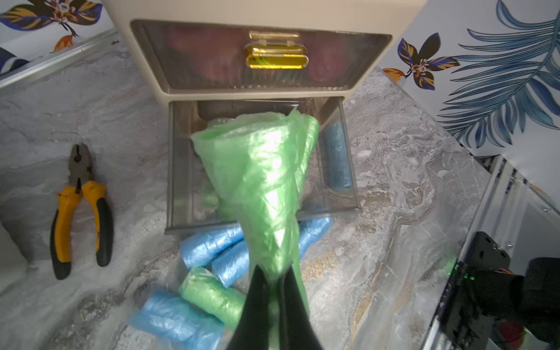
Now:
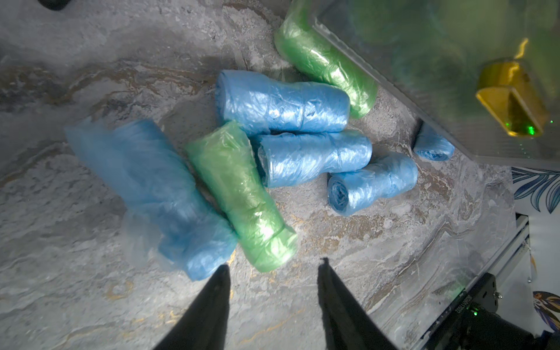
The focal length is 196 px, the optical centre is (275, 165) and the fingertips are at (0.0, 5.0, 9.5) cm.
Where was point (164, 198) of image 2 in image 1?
[173, 326]
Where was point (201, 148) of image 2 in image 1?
[182, 290]
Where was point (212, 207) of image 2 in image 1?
[203, 314]
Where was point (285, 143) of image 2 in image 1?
[224, 258]
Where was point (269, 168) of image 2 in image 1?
[220, 279]
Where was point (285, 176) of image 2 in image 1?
[232, 276]
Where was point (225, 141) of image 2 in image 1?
[191, 281]
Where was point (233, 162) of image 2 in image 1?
[199, 288]
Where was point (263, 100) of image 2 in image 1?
[202, 247]
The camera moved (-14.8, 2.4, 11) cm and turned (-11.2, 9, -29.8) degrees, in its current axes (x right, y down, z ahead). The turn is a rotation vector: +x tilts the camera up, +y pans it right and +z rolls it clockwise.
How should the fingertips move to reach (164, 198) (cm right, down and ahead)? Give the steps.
In image 1: (173, 326)
Lens distortion: small, but non-square pixels can throw off triangulation
Depth by eye ~ 11.2 cm
Right of the camera ~ -6.4 cm
Down from the camera ~ 1.7 cm
Offset = (right, down, depth) - fingertips = (-6.4, 1.7, 11.2) - (0.0, 5.0, 9.5) = (-6.4, -3.3, 1.7) cm
Would the fingertips close on that exact spot? no
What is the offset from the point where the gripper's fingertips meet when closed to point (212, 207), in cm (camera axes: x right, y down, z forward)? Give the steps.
In image 1: (203, 314)
Lens distortion: small
Without the rotation = (203, 314) rotated by (11.2, -9, 29.8) degrees = (120, 213)
Disparity in x = 120 - 212 = -92 px
Pixels from centre = 120 - 275 = -155 px
Depth = (focal length * move right - pixels from centre * move ahead) / disparity = (196 * (-14.8) - (-155) * 11) / (-92) = (-2900.8 - (-1705)) / (-92) = -1195.8 / (-92) = 13.0 cm
Right of the camera ~ -4.2 cm
Down from the camera ~ 2.6 cm
Offset = (right, down, depth) - fingertips = (-4.2, 2.6, 13.0) - (0.0, 5.0, 9.5) = (-4.2, -2.4, 3.5) cm
Would the fingertips close on that exact spot? no
